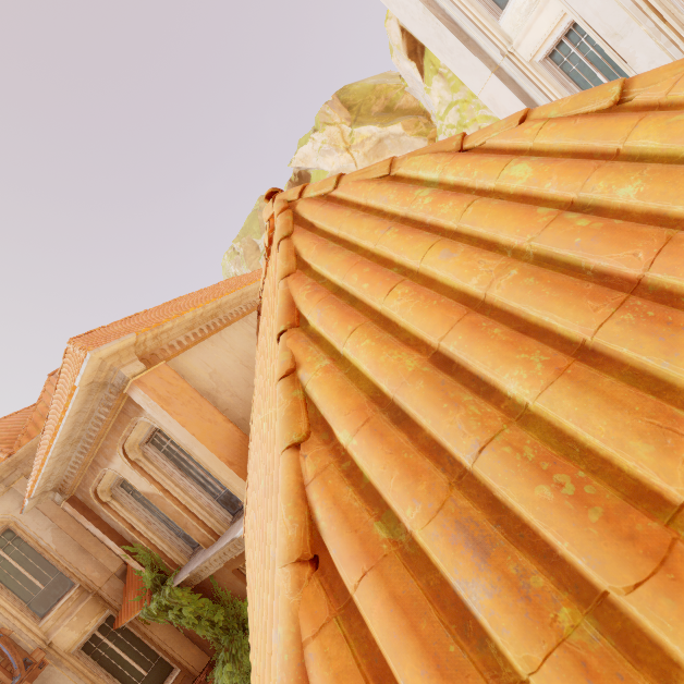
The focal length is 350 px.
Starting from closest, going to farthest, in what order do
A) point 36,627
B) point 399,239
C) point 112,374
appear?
point 399,239
point 112,374
point 36,627

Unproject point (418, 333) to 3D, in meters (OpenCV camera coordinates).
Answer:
(0.31, -0.03, 1.43)

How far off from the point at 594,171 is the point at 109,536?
450 inches

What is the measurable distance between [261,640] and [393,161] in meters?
2.91

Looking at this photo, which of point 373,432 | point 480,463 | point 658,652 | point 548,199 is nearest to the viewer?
point 658,652

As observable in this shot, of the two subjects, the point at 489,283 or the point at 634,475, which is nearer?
the point at 634,475

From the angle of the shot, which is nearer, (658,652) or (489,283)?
(658,652)

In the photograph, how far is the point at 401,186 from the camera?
2.01 m

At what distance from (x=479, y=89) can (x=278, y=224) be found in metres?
9.16

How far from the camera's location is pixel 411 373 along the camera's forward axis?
51.5 inches

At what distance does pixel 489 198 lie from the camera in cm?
159

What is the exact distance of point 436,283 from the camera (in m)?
1.54

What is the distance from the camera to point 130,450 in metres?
7.51

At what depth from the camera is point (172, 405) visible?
6.38 meters

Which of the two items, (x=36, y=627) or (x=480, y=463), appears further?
(x=36, y=627)

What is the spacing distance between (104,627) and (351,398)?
13698mm

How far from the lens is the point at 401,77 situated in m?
17.2

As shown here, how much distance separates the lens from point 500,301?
1.29 m

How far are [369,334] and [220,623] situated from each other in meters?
10.3

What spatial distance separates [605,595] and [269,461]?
1923 millimetres

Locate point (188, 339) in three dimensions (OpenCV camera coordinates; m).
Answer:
(-3.44, -0.06, 7.80)

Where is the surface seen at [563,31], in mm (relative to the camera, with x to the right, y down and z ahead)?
(4411, -6186, 7008)

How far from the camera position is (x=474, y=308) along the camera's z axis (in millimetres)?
1368
